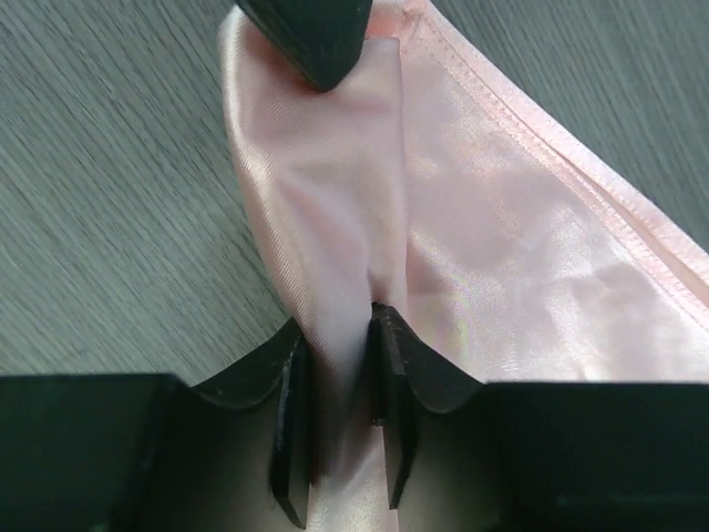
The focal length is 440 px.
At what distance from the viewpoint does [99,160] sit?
134 millimetres

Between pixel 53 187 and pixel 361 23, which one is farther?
pixel 53 187

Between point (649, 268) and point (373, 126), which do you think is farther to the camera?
point (649, 268)

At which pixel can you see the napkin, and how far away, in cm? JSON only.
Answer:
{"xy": [510, 255], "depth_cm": 15.7}

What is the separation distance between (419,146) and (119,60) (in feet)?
0.319

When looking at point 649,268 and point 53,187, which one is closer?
point 53,187

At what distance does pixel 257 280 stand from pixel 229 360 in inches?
1.18

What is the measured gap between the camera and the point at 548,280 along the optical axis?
0.529 feet

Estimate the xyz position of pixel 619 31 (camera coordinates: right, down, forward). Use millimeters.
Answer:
(92, -82, 150)

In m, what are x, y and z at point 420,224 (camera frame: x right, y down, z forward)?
(0.022, -0.014, 0.151)

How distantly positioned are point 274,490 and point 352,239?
3.07 inches

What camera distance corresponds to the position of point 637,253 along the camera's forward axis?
0.539 feet

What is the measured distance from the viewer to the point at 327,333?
12.4 centimetres

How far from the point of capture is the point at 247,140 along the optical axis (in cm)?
12.2

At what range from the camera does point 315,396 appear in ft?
0.345

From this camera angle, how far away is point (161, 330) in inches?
5.74

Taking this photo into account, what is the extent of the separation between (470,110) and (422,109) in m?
0.017

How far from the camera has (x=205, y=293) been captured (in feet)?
0.477
